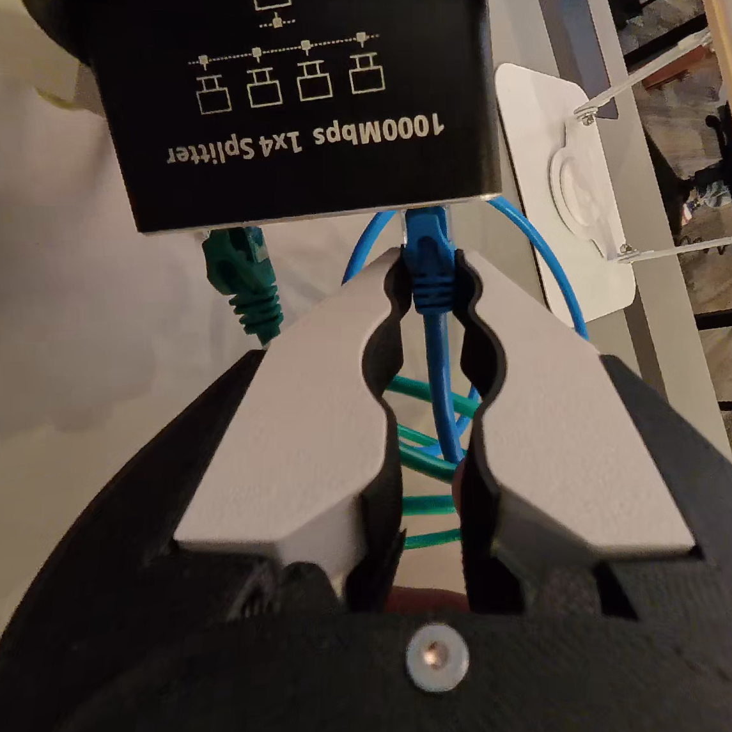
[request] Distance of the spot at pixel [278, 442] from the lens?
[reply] 8.1 centimeters
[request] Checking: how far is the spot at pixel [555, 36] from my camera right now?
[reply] 45.1 centimeters
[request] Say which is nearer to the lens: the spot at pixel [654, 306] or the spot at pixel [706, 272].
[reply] The spot at pixel [654, 306]
